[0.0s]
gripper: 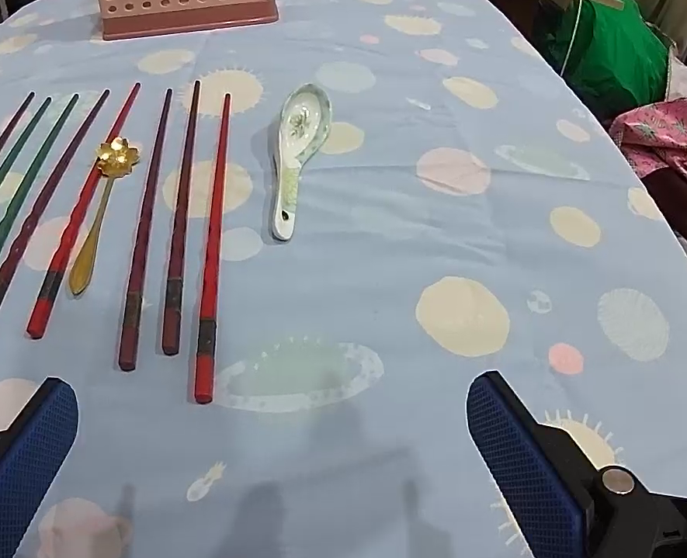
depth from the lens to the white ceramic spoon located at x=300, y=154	295 mm
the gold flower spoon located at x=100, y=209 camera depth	255 mm
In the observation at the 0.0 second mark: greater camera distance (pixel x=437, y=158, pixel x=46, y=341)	pixel x=437, y=158
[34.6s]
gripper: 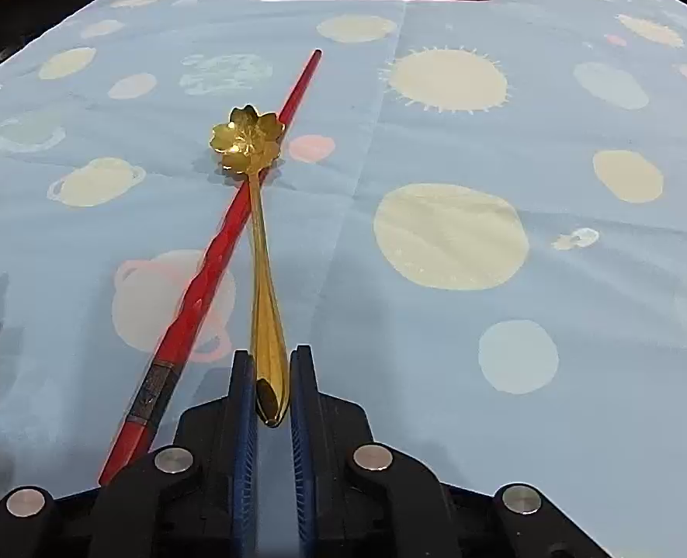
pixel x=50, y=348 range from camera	134 mm
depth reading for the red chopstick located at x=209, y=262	153 mm
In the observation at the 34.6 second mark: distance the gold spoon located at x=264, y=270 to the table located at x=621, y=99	213 mm
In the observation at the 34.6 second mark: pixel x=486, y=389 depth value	126 mm
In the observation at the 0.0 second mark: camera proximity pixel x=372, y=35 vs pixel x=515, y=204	pixel x=515, y=204
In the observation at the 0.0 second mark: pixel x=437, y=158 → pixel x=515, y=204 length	59 mm
